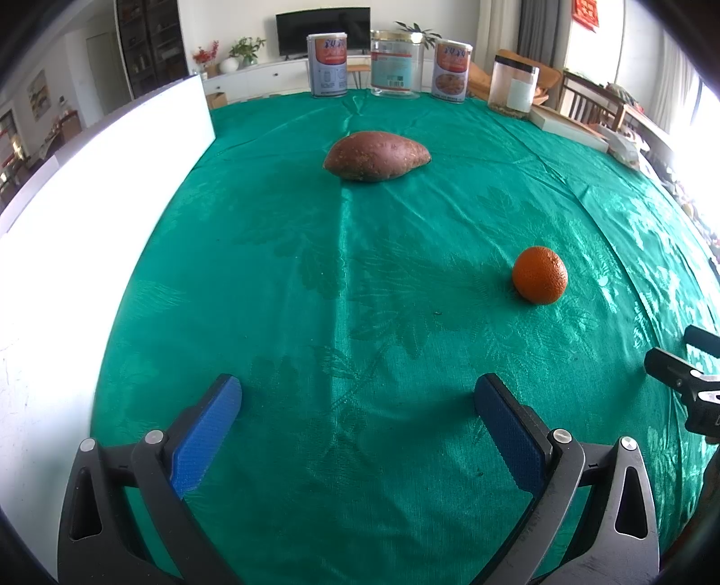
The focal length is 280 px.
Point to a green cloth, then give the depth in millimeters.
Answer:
(405,251), 158 millimeters

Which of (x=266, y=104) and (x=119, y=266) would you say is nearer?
(x=119, y=266)

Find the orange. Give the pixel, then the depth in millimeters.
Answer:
(540,274), 122 millimeters

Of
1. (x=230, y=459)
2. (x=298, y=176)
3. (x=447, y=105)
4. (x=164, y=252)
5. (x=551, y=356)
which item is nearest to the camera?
(x=230, y=459)

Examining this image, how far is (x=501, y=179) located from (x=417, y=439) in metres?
0.229

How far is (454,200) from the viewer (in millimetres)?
190

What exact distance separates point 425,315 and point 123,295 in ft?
0.641

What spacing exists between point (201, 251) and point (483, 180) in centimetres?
23.1

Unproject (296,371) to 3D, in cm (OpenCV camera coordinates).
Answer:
(-2.7, 3.2, 11.7)

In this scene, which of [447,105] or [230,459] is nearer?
[230,459]

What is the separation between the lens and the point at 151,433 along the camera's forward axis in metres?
0.061

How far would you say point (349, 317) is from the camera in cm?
13.3

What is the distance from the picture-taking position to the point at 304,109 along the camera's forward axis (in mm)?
332

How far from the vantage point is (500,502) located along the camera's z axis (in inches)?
3.13

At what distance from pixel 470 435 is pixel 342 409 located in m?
0.055

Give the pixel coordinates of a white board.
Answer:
[90, 216]

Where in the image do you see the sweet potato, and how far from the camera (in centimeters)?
(376,155), 17.5 centimeters

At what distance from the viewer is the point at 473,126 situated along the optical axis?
0.982ft

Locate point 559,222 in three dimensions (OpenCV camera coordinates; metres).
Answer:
(0.169, -0.064, 0.182)

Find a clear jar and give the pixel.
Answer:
(395,62)

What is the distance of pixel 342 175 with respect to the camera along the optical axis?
18.5cm

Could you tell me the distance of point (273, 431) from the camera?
0.331 ft
